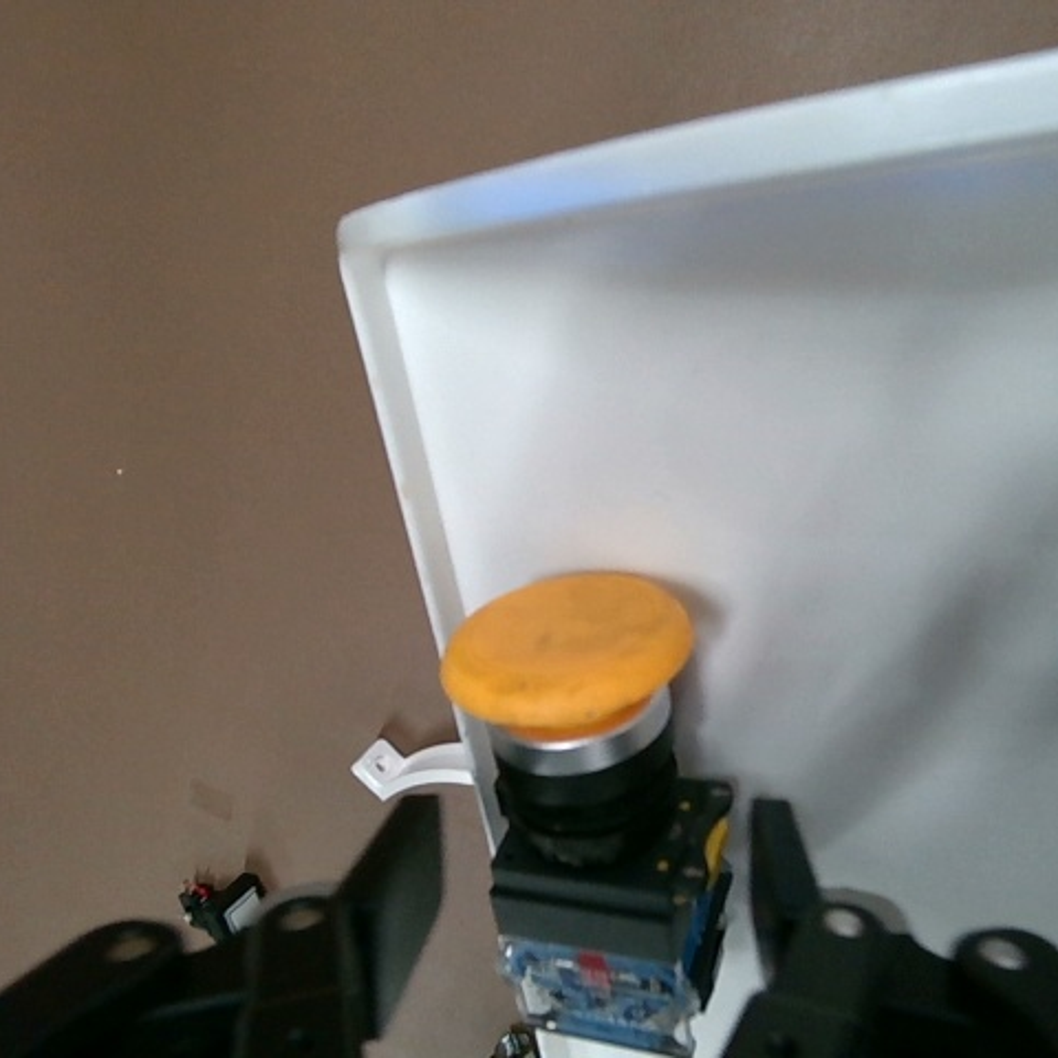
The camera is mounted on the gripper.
In reality, the orange-yellow-capped button is 4.0 centimetres wide.
The orange-yellow-capped button lies at roughly 13.1 centimetres from the camera.
